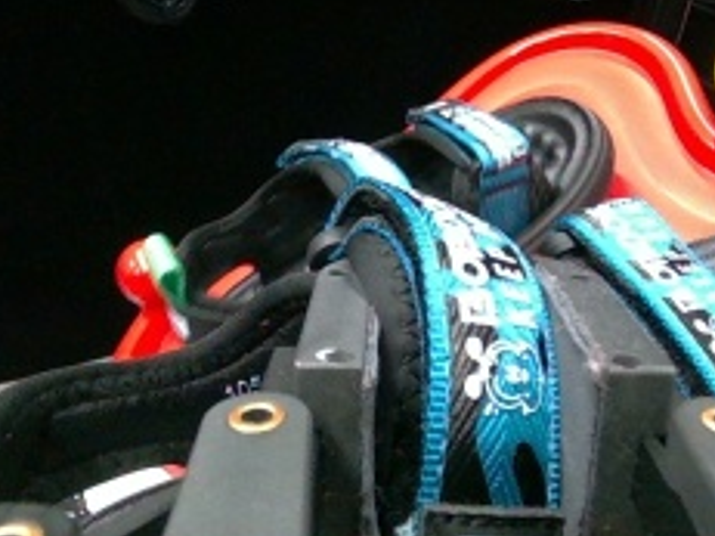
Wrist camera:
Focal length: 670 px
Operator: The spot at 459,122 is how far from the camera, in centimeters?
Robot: About 25.3 cm from the camera.
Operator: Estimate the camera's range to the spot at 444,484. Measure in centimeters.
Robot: About 8.4 cm from the camera.
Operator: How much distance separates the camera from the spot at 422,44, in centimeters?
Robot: About 126.7 cm.
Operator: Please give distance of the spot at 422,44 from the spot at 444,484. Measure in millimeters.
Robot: The distance is about 1271 mm.
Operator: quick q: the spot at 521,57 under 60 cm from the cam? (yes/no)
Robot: yes
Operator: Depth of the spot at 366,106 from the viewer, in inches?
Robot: The camera is 51.5 in from the spot at 366,106.
